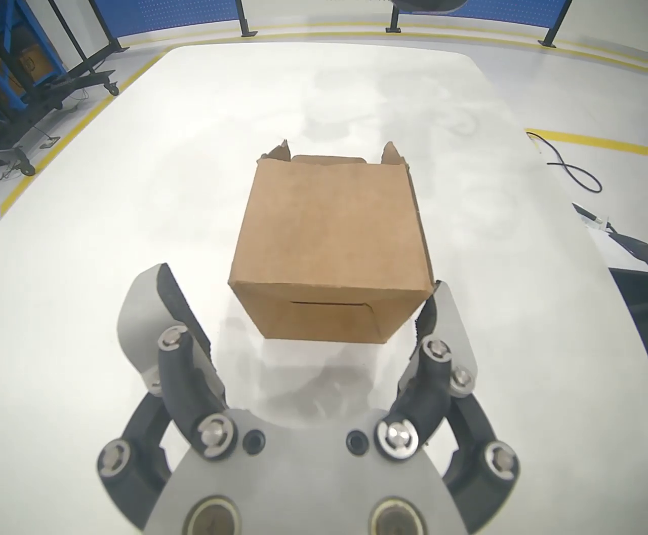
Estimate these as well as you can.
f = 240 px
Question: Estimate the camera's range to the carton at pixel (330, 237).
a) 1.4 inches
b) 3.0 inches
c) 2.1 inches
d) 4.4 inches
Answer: d

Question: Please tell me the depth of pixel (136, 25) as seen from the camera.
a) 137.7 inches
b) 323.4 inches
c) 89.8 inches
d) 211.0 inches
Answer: c

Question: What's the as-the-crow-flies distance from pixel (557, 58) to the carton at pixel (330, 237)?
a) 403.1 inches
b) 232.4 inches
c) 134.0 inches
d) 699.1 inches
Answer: c

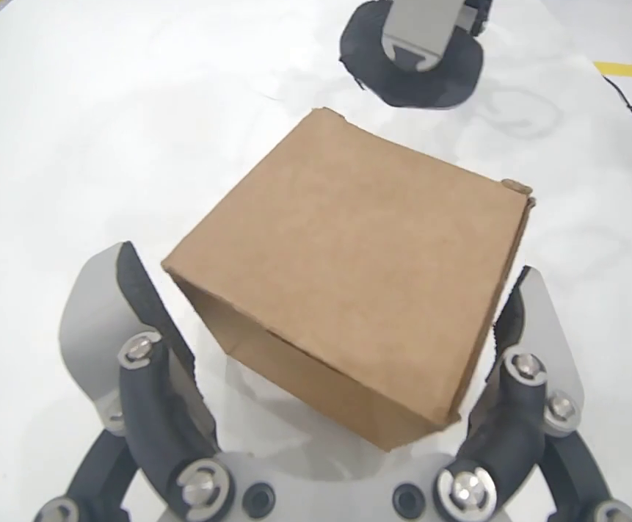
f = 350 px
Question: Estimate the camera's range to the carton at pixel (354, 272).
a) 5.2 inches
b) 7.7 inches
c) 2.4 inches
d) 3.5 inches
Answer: d

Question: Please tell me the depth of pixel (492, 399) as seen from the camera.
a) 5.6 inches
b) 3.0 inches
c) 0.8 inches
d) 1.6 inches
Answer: b

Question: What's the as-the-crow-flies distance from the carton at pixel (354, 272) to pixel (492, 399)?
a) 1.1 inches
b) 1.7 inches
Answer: b

